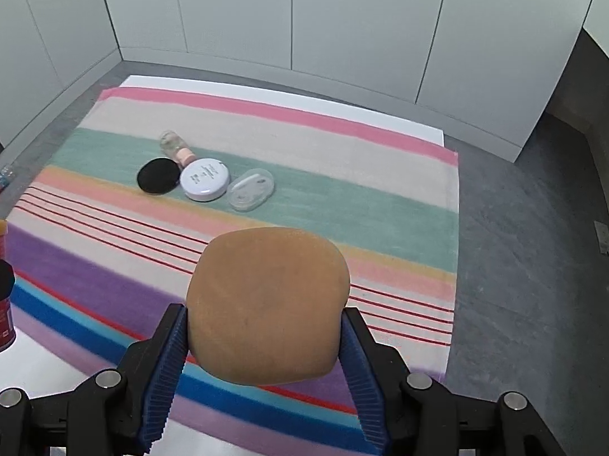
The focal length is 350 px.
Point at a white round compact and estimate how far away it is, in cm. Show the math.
Position in the image: (206, 176)
Edges: (179, 179), (229, 179)
Size in the image = 229 − 179 = 50 px
Physical size ≈ 5.8 cm
Distance = focal length × physical size / size in the image = 350 × 5.8 / 50 = 40.6 cm
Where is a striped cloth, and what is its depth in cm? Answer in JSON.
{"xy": [101, 254], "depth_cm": 35.7}
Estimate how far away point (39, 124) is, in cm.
120.7
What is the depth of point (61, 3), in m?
1.02
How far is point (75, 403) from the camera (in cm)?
6.3
